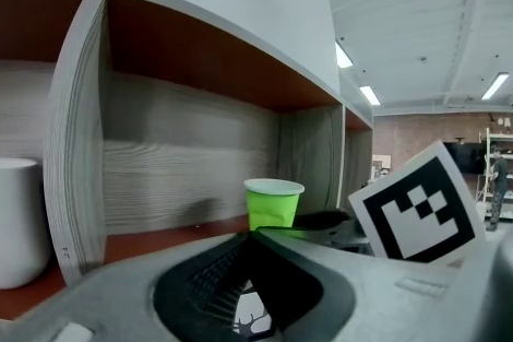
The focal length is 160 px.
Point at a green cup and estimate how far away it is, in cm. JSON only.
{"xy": [274, 201], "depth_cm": 16.8}
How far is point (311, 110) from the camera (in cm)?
28.5
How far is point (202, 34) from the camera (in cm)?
10.8
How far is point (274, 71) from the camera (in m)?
0.17
